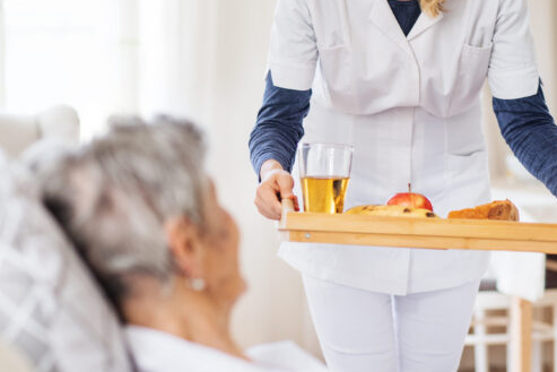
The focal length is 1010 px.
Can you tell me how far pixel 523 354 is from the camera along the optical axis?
3.26m

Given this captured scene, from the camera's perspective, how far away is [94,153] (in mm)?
1109

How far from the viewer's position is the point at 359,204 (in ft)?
6.74

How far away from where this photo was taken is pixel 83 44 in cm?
406

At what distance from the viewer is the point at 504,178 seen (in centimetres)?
403

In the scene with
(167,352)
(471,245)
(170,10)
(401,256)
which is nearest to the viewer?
(167,352)

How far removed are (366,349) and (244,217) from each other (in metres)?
2.06

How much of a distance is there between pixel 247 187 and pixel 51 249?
2997 mm

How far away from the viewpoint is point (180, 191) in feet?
3.67

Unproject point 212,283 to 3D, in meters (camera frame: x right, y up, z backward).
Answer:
(-0.08, -0.12, -1.21)

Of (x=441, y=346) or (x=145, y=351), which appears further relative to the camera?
(x=441, y=346)

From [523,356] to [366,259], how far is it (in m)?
1.50

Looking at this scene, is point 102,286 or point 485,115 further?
point 485,115

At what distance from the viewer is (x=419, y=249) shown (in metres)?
1.93

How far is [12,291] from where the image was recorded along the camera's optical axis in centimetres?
98

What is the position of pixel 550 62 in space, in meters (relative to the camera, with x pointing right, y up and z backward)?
(1.11, 0.51, -4.18)

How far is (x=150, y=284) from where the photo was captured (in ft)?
3.73

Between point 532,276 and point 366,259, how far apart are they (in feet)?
4.31

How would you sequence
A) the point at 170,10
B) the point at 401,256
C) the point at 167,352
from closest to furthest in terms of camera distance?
the point at 167,352 → the point at 401,256 → the point at 170,10

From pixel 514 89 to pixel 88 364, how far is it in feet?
4.00

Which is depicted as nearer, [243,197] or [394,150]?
[394,150]

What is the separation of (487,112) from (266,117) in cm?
225

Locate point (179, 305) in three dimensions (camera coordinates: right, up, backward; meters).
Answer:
(-0.11, -0.14, -1.17)
